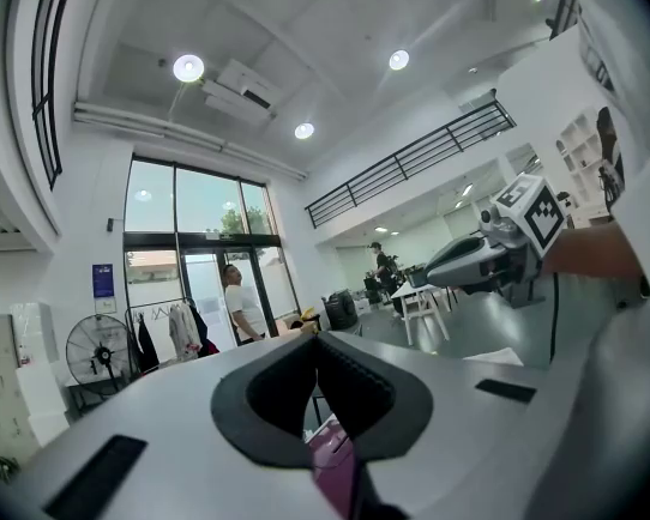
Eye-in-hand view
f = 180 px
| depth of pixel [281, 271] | 4528 mm |
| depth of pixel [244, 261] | 3743 mm |
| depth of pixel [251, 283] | 3735 mm |
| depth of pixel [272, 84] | 2616 mm |
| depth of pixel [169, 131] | 2291 mm |
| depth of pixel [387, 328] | 3440 mm |
